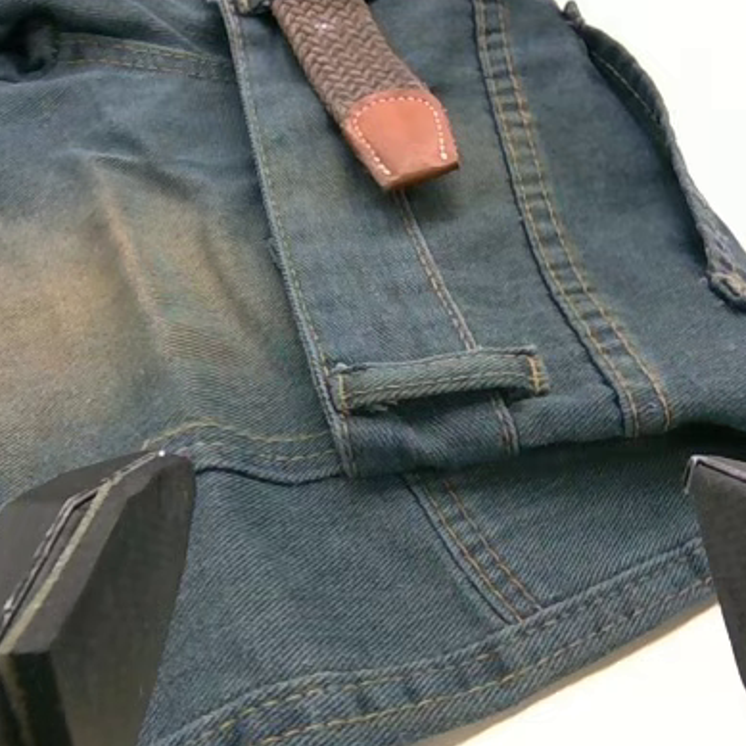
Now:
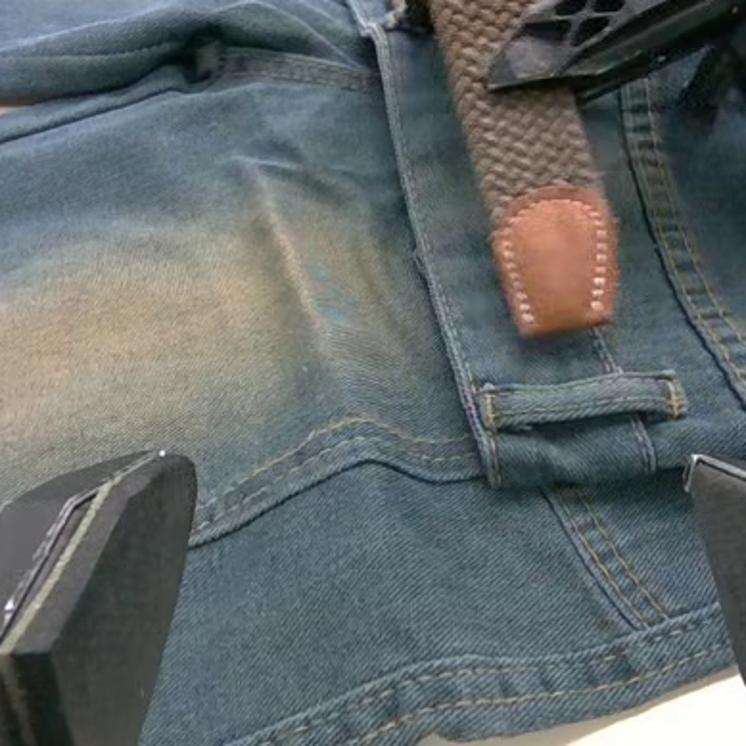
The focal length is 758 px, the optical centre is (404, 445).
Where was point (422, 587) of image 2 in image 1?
[270, 603]
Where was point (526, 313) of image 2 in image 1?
moved
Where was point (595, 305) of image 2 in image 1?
moved
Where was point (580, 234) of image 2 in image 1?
moved
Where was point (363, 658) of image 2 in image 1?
[202, 685]
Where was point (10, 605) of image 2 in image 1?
on the gripper
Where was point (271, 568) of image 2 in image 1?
hidden
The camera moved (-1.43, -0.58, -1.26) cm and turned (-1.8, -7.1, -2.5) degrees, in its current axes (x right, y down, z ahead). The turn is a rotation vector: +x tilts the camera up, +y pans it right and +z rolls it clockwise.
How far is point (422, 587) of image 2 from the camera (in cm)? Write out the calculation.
Same point in image 1: (270, 603)
Lens distortion: small
With the camera's turn undone = (270, 603) rotated by (1.8, 7.1, 2.5) degrees = (360, 572)
Parallax in x = 360 - 422 = -62 px
Pixels from centre = 360 - 404 = -44 px
Depth = (focal length × move right - pixels from centre × move ahead) / parallax = (758 × (-1.43) - (-44) × (-1.26)) / (-62) = (-1083.94 - 55.44) / (-62) = -1139.38 / (-62) = 18.4 cm
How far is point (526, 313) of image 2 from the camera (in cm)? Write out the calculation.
Same point in image 1: it moved, so can't triangulate
Depth ≈ 19.1 cm
